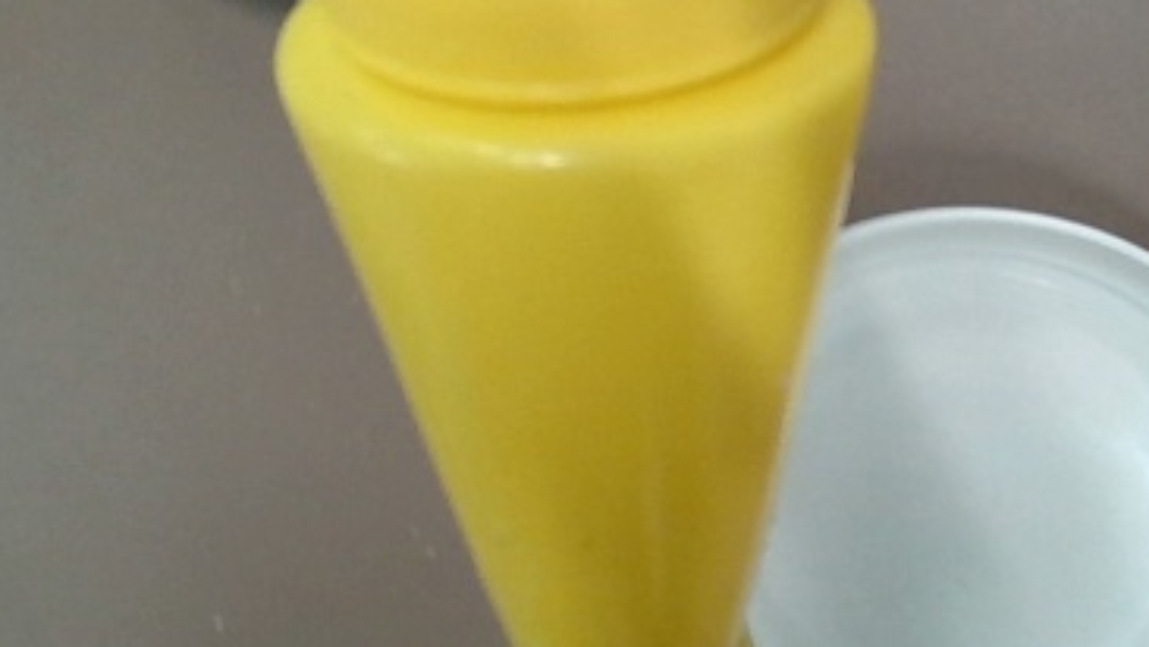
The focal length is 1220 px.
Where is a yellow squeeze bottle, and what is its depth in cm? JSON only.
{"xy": [576, 51], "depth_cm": 7.6}
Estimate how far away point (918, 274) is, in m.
0.34
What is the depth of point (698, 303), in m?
0.09
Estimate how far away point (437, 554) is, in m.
0.40
